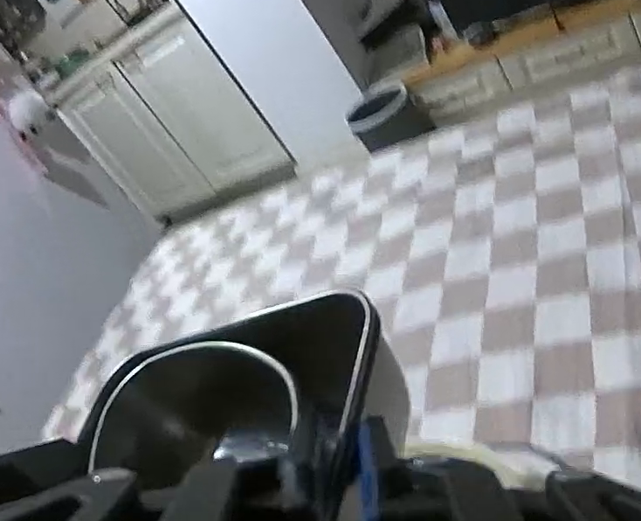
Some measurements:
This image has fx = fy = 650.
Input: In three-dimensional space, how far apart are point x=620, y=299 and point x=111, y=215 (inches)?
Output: That's roughly 47.4 in.
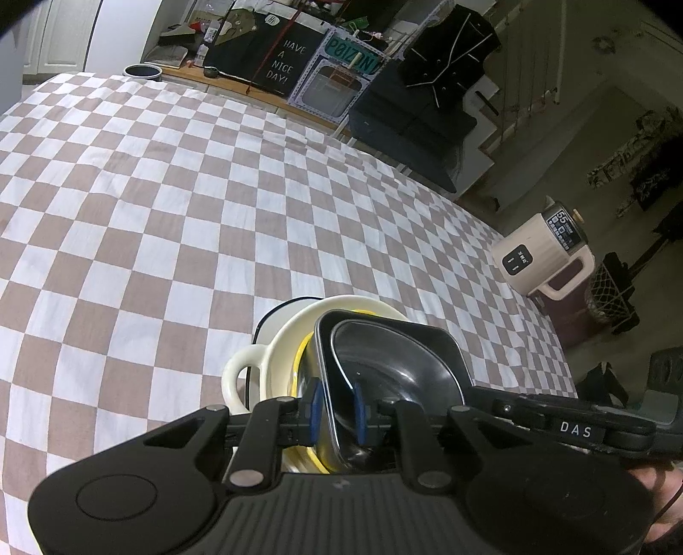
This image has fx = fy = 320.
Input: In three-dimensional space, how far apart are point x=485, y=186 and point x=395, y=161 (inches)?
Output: That's roughly 55.3 in.
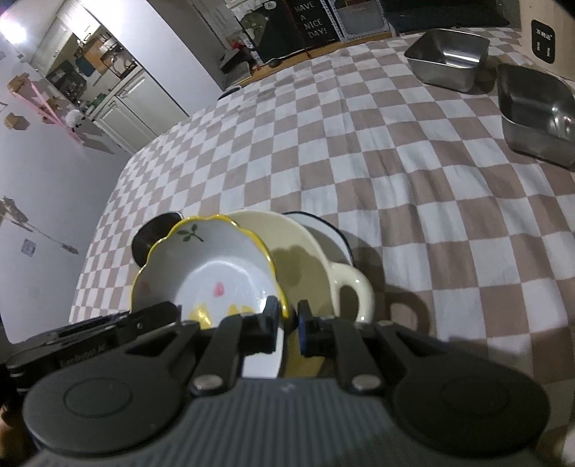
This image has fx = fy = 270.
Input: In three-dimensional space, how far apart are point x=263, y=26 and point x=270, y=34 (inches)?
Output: That's roughly 3.4 in.
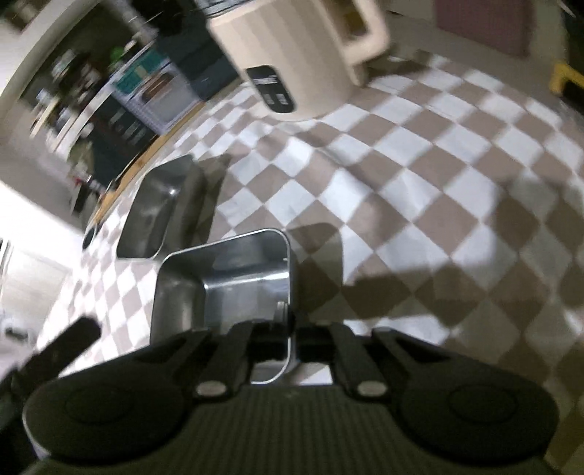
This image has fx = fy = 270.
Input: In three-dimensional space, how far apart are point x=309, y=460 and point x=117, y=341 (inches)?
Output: That's roughly 12.8 in.
